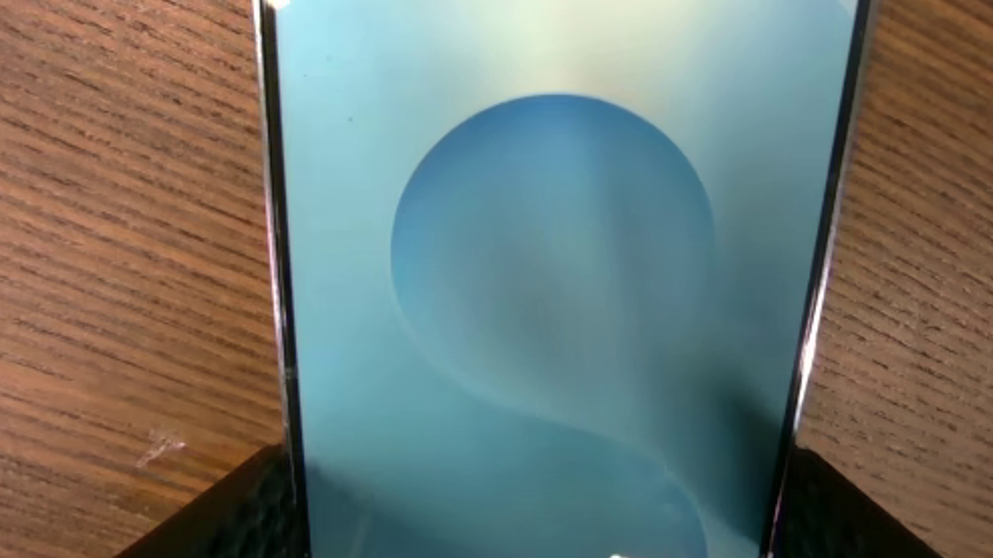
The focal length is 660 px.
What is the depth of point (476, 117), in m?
0.072
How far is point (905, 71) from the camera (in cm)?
8.6
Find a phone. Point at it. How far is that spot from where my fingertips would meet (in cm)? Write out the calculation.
Where the fingertips would meet: at (530, 487), depth ≈ 9.5 cm
Phone: at (560, 61), depth ≈ 7.1 cm
Ahead = object depth - fingertip depth = 7.1 - 9.5 = -2.4 cm
Right of the fingertips ≈ 0.4 cm
Down from the fingertips ≈ -5.5 cm
Total distance = √(ahead² + right² + down²) = √((-2.4)² + 0.4² + (-5.5)²) = 6.0 cm
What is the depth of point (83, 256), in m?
0.087
